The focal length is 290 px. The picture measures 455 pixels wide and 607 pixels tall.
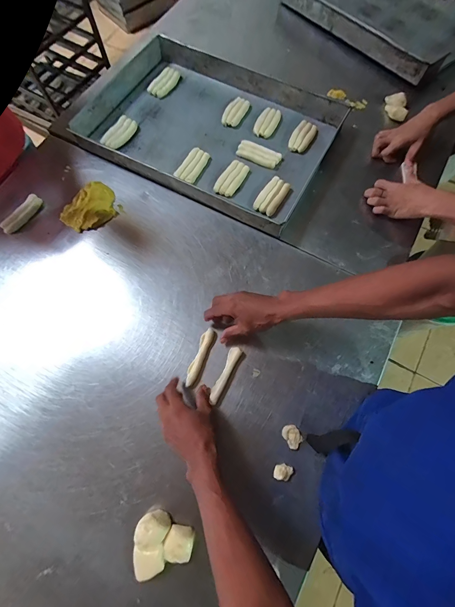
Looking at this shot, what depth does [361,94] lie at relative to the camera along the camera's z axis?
1.004 metres

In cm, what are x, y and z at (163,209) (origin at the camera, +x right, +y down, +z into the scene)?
(-15.7, -23.0, 72.2)

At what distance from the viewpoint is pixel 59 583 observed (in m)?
0.488

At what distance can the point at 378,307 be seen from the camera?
411 mm

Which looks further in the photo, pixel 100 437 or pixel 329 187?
pixel 329 187

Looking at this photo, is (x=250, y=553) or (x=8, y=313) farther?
(x=8, y=313)

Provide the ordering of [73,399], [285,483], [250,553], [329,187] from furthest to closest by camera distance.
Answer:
[329,187] > [73,399] > [285,483] > [250,553]

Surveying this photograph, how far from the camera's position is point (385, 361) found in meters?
0.593

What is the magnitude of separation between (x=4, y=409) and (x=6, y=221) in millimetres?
436

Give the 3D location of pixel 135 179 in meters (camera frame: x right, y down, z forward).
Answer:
(-0.236, -0.318, 0.753)

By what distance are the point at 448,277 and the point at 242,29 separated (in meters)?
1.156

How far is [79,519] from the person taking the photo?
1.696ft

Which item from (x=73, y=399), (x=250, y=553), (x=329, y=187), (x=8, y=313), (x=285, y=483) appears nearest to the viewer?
(x=250, y=553)

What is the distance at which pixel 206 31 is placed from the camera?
3.326 ft

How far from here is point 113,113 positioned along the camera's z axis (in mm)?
843

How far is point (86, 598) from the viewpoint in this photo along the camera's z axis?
480 mm

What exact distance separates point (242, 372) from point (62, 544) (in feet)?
1.403

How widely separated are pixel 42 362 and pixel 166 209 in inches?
17.36

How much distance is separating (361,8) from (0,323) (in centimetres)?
155.4

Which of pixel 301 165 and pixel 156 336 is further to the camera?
pixel 301 165

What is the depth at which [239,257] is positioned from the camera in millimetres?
672

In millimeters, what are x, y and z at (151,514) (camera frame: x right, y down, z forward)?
(-129, 357, 496)

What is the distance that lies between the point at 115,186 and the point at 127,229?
0.136 m
